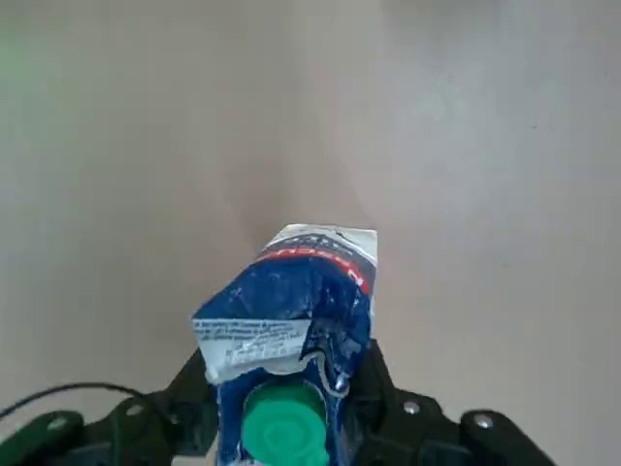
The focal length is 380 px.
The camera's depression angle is 80 deg.
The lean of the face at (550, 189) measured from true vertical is 90 deg.
